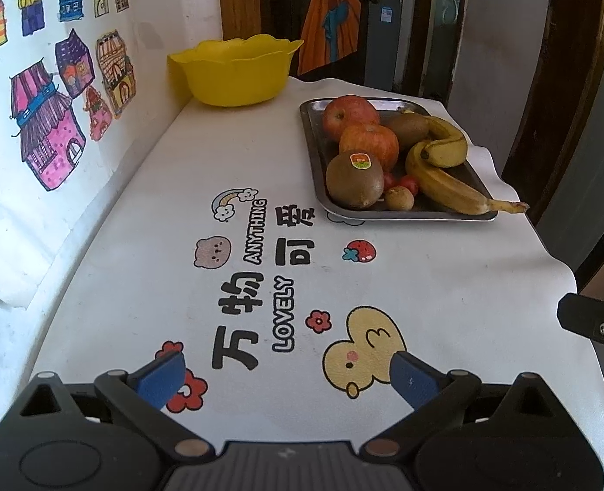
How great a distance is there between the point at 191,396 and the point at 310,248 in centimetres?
15.6

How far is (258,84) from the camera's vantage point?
0.456 meters

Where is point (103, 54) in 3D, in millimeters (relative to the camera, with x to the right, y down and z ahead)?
(-213, -218, 261)

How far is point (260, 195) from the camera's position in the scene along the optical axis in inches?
13.05

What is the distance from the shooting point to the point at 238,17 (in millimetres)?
510

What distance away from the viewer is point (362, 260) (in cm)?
27.1

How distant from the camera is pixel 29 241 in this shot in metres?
0.183

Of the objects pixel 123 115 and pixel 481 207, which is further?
pixel 123 115

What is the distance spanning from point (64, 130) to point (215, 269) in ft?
0.637

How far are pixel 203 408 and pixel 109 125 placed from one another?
30.0 cm

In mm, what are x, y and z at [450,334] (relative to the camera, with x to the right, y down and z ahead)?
(115, 66, 222)

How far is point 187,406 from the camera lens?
17.9 cm

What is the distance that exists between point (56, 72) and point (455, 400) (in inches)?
13.54

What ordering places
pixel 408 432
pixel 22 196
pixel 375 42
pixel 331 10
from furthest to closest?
pixel 375 42, pixel 331 10, pixel 22 196, pixel 408 432

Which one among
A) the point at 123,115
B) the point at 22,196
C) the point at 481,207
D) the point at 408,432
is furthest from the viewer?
the point at 123,115

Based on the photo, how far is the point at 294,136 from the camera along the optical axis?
0.429 metres

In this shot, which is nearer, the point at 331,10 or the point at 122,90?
the point at 122,90

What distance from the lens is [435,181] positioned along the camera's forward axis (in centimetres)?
30.7

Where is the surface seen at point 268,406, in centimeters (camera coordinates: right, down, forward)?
(-2.0, 10.0, 18.3)

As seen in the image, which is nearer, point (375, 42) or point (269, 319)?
point (269, 319)

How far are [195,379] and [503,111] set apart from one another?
1420 mm

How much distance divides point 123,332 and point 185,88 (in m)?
0.489

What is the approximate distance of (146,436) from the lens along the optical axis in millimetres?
57
